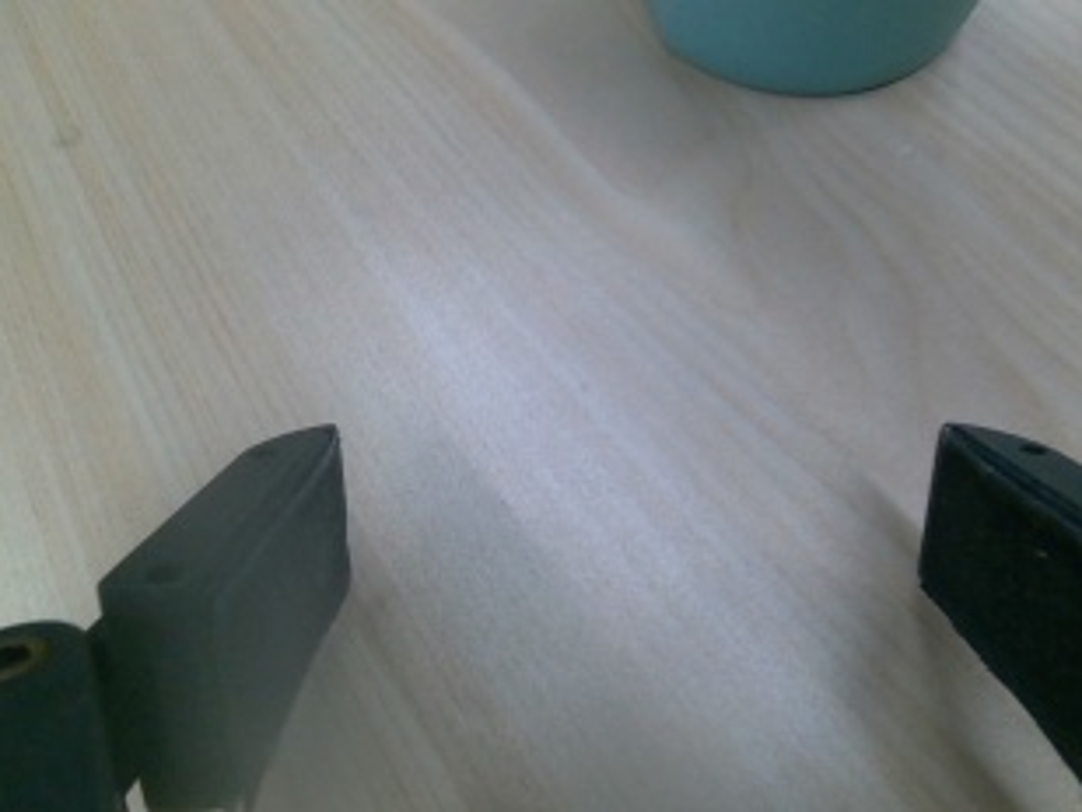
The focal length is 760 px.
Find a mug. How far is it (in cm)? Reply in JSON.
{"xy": [810, 47], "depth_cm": 13.7}
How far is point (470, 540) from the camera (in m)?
0.111
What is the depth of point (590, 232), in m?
0.135
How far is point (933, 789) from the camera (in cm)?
9.5
